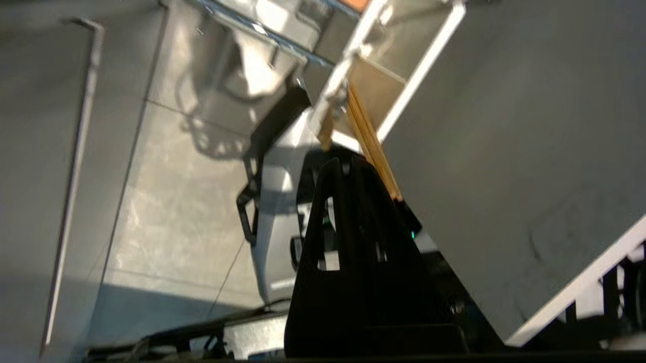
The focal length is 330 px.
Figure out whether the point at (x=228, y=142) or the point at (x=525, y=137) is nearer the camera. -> the point at (x=525, y=137)
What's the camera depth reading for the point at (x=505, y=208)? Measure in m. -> 0.259 m
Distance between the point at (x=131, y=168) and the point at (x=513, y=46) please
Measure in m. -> 0.921 m
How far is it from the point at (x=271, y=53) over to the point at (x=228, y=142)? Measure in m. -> 0.266 m
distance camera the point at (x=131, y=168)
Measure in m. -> 0.889 m
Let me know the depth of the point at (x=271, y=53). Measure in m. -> 0.815 m
